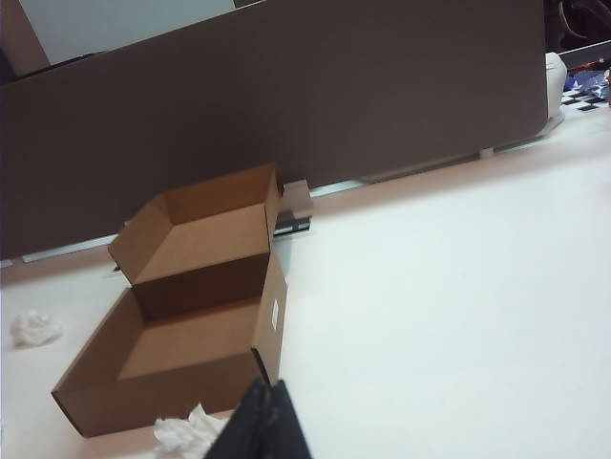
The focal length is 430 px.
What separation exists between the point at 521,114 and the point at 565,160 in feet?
0.339

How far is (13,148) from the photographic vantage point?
2.682 ft

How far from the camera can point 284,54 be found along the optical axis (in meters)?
0.700

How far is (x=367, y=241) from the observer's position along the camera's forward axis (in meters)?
0.632

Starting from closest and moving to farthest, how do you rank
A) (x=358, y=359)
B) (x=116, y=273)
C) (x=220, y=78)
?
(x=358, y=359), (x=220, y=78), (x=116, y=273)

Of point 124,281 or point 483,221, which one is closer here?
point 483,221

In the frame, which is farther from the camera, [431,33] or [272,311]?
[431,33]

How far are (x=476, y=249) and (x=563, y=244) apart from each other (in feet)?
0.307

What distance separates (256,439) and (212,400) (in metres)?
0.361

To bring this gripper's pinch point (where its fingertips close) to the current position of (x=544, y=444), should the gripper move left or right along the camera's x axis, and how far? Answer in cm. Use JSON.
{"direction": "right", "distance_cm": 17.4}

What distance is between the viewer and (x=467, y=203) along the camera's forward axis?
65.3 cm

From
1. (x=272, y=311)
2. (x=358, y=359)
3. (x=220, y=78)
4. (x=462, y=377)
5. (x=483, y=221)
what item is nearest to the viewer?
(x=462, y=377)

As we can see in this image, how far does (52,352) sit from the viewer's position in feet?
1.958

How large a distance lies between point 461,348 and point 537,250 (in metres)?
0.181

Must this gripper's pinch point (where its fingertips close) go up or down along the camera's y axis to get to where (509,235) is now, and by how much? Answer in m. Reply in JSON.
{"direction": "up", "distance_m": 0.028}

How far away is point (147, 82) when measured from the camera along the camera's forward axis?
2.417ft

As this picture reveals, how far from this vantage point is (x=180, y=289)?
57.5 cm

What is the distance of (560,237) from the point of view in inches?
20.28

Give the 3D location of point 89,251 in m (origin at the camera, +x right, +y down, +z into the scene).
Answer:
(-0.464, 0.050, 0.912)

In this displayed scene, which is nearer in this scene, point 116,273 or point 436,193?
point 436,193

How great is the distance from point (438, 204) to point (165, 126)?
0.488m

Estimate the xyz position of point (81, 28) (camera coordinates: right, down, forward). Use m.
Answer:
(-0.914, -0.796, 1.736)

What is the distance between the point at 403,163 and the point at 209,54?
37.8 centimetres

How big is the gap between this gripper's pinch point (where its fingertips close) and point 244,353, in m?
0.306

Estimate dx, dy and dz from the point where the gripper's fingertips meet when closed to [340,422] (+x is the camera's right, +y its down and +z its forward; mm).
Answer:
(34, 128, 275)

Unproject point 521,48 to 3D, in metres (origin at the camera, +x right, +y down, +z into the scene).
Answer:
(0.326, -0.278, 0.676)

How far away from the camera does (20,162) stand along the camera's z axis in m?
0.831
